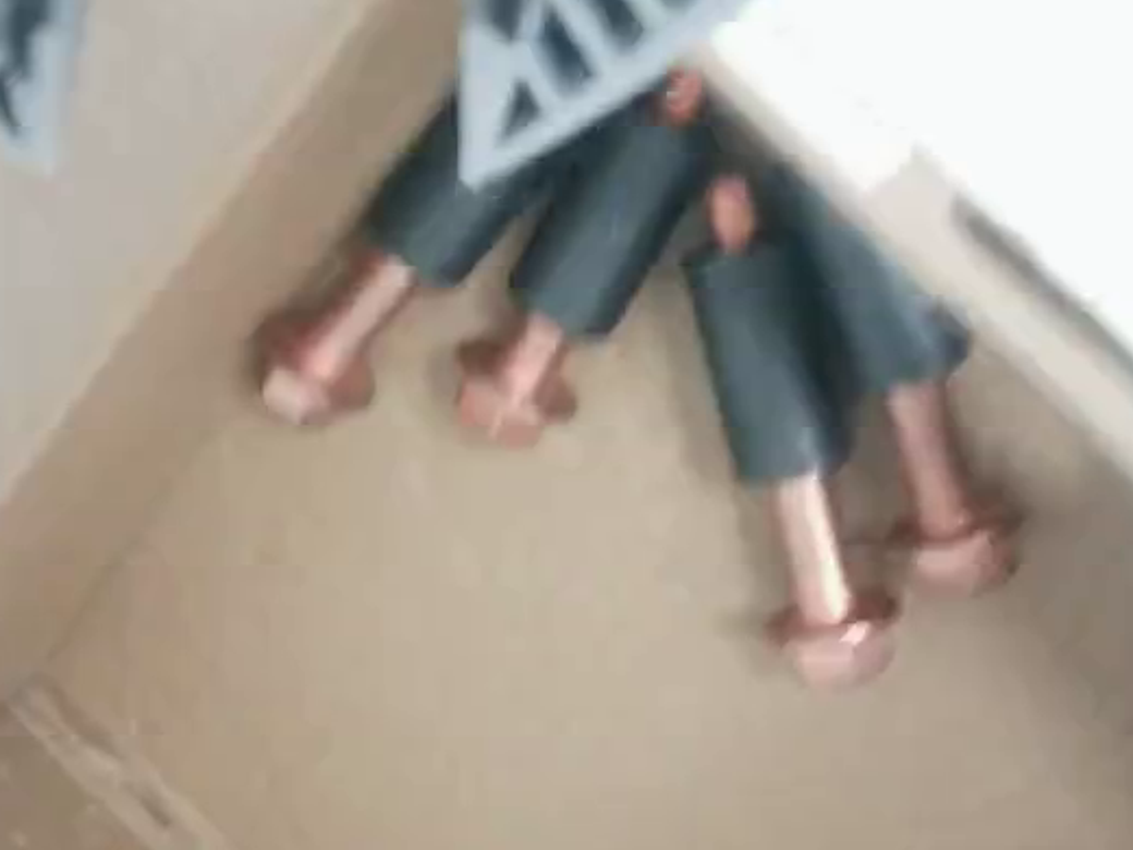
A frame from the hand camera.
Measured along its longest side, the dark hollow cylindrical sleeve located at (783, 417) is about 0.04 m.
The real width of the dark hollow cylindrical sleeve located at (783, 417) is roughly 0.02 m.
